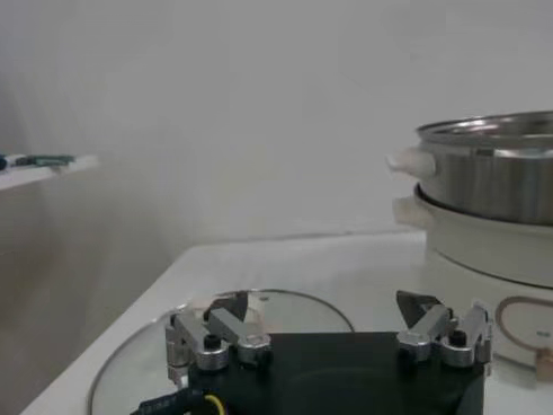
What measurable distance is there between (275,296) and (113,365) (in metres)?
0.22

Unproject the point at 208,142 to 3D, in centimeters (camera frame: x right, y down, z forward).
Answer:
(-13.1, -12.7, 74.5)

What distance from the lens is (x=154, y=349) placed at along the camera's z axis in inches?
17.57

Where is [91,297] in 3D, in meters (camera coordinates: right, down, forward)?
(-0.428, 0.208, 0.887)

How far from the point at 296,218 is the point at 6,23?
0.67 m

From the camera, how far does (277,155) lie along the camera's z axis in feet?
2.40

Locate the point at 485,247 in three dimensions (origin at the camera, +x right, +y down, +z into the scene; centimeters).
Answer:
(19.2, 3.7, 32.6)

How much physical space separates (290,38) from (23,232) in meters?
0.72

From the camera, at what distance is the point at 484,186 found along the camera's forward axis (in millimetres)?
315

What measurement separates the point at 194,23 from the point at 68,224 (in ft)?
1.66

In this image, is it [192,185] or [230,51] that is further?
[192,185]

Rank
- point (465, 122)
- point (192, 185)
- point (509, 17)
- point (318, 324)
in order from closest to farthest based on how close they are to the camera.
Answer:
point (318, 324) < point (465, 122) < point (509, 17) < point (192, 185)

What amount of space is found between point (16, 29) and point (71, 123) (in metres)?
0.19

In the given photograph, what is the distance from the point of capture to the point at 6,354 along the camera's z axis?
38.31 inches

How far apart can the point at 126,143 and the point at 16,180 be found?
277mm

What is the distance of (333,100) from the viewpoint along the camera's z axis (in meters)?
0.69

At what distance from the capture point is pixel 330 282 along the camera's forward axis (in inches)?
22.21

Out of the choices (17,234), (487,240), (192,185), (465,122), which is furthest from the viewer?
(17,234)

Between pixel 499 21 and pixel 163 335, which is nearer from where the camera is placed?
pixel 163 335

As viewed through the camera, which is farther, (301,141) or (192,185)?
(192,185)

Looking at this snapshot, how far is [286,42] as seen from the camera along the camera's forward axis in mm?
670

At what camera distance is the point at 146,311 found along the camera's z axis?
54.9cm

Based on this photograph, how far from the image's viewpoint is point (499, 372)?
0.33 m
